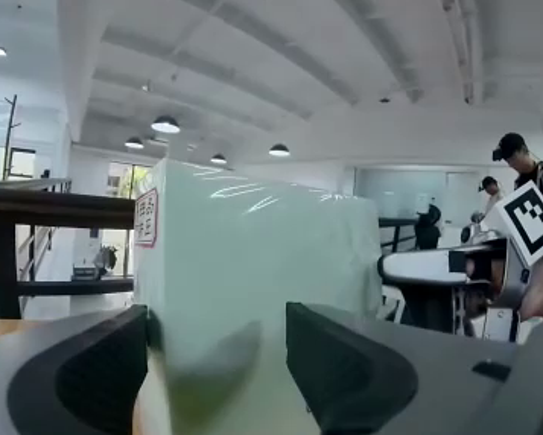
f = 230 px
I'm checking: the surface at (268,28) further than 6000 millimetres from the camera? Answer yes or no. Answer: no
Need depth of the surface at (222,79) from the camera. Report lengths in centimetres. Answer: 442.8 centimetres
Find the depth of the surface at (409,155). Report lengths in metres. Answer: 5.188 metres
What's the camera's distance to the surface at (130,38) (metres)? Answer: 2.902 metres
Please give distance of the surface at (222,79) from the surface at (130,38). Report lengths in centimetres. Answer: 210.4 centimetres
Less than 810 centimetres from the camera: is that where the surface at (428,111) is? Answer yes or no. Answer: yes
